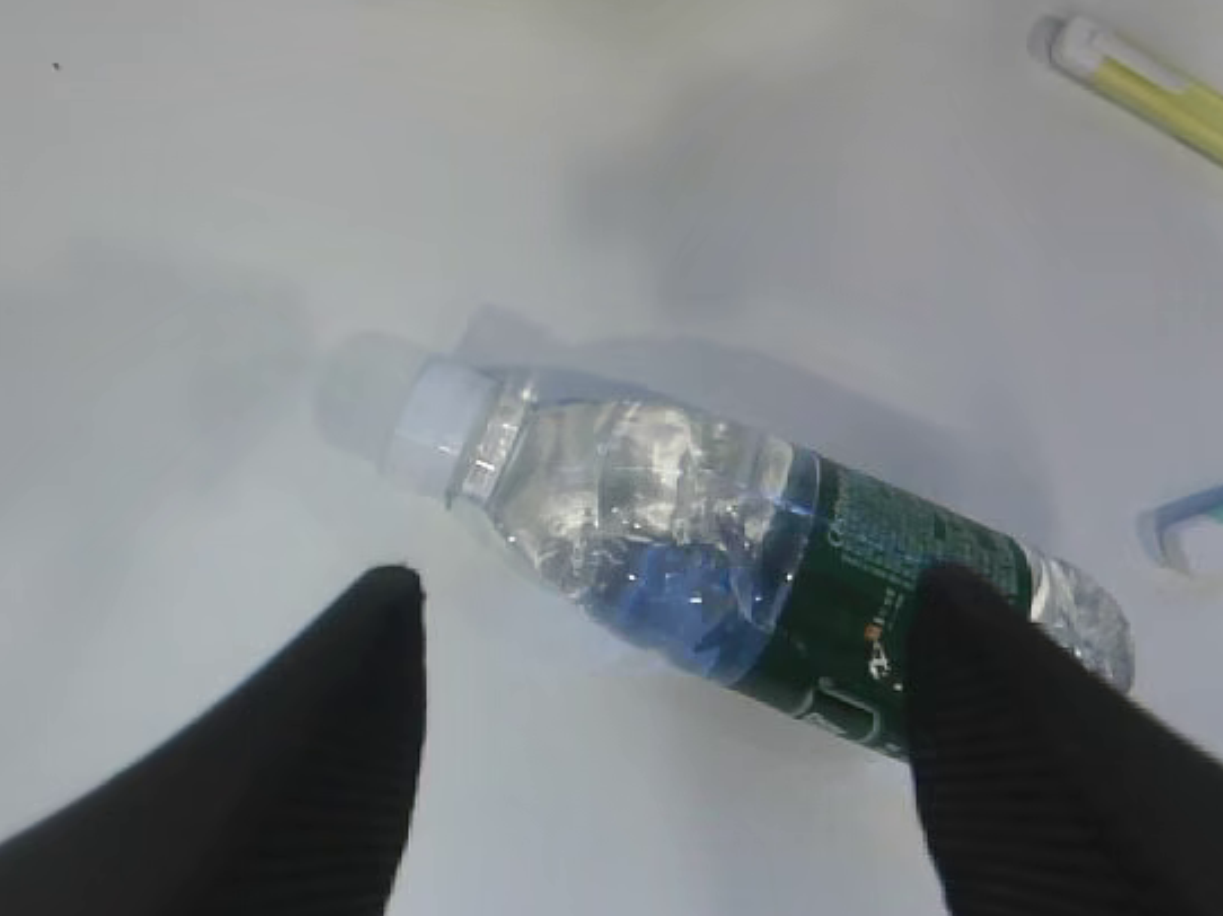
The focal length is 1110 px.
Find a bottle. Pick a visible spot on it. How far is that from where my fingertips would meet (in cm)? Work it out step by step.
Where the fingertips would meet: at (669, 643), depth ~ 12.0 cm
Bottle: at (741, 556), depth ~ 24.7 cm
Forward = object depth - fingertip depth = 24.7 - 12.0 = 12.7 cm
Right of the fingertips ~ 1.8 cm
Down from the fingertips ~ 1.4 cm
Straight-line distance = sqrt(forward**2 + right**2 + down**2) = sqrt(12.7**2 + 1.8**2 + 1.4**2) = 12.9 cm
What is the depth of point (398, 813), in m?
0.11
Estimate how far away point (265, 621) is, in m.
0.28
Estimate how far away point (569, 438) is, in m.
0.26
